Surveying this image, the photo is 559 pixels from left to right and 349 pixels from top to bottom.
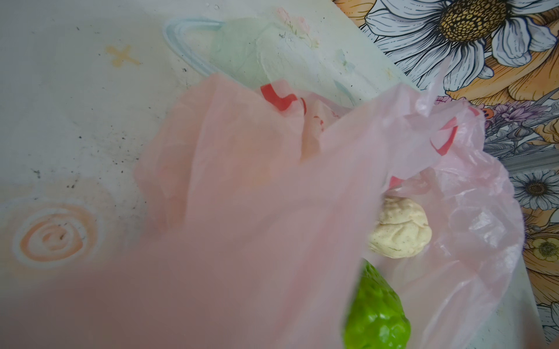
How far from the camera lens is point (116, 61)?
0.16 m

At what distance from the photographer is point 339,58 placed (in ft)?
1.10

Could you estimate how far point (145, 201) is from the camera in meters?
0.14

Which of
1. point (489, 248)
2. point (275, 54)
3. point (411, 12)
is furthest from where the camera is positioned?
point (411, 12)

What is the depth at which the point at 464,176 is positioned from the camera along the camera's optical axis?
0.20m

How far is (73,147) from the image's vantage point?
0.13 m

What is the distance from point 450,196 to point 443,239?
0.04 meters

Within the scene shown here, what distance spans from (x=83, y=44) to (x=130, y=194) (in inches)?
4.54

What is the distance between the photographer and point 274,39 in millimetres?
262

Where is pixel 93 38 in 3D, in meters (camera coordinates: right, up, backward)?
(-0.141, 0.095, -0.155)

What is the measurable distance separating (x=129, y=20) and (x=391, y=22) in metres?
0.45

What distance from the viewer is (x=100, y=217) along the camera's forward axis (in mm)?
128

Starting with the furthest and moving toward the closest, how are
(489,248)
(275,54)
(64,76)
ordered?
(275,54) > (489,248) > (64,76)

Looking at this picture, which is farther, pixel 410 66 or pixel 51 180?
pixel 410 66

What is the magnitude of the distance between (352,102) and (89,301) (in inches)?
13.96

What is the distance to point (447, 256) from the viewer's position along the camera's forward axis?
19.9 cm

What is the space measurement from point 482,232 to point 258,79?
10.80 inches

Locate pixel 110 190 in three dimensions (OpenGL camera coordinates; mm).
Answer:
(-111, -15, -135)

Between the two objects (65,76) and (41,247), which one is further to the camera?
(65,76)

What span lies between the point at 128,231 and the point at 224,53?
0.18 metres

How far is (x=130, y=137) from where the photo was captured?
0.489 ft

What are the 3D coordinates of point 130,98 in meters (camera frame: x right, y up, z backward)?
(-0.113, 0.051, -0.156)
